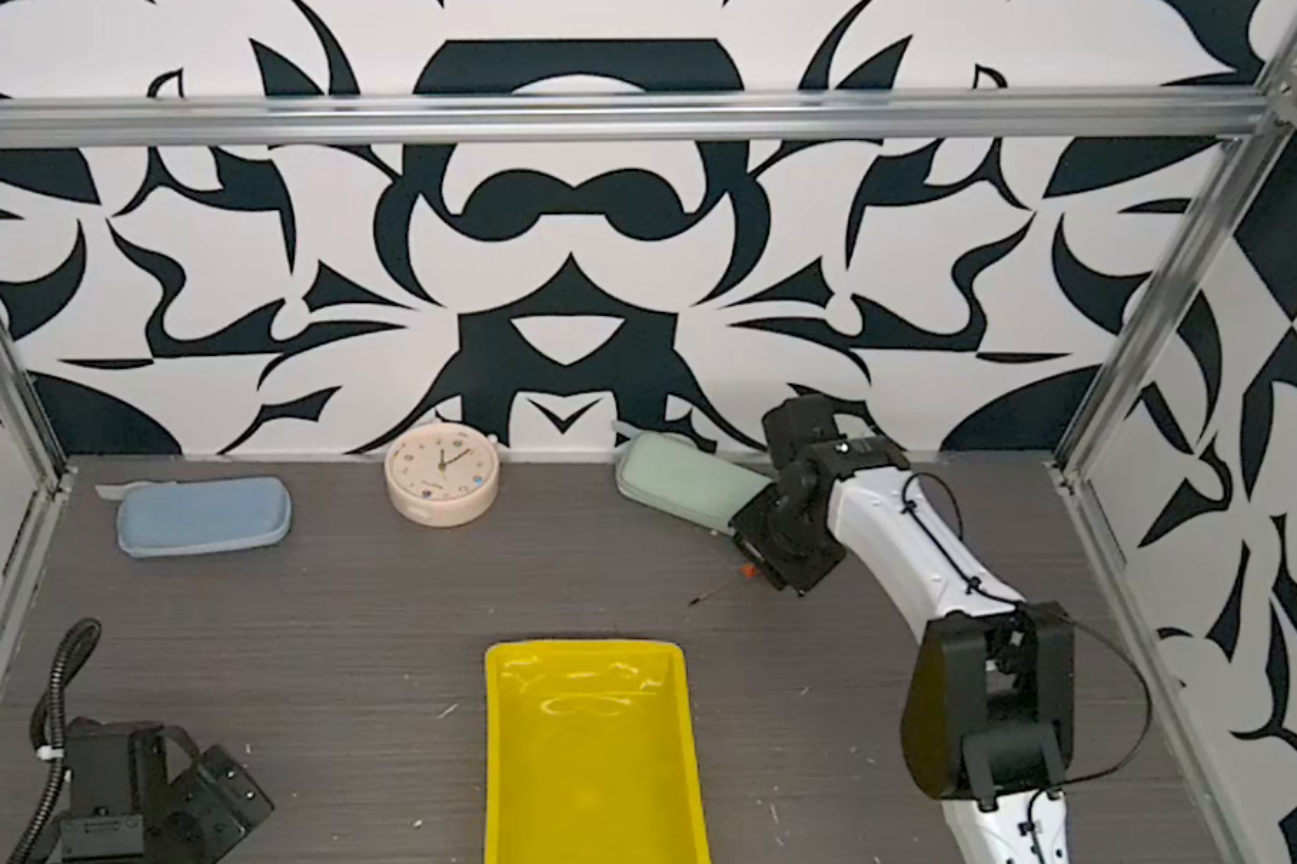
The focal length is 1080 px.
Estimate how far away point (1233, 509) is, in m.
1.015
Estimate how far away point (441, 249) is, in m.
1.074
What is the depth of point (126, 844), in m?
0.667
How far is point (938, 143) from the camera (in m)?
1.001
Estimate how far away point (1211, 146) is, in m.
0.992
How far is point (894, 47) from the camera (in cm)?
92.6
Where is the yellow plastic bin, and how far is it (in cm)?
(597, 810), 95.9 cm
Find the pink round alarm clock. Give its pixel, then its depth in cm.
(439, 475), 118.4 cm
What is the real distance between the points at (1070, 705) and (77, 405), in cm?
103.6
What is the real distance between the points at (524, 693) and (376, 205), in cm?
48.8
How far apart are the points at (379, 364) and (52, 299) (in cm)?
34.0
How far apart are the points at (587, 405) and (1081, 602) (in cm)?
57.2
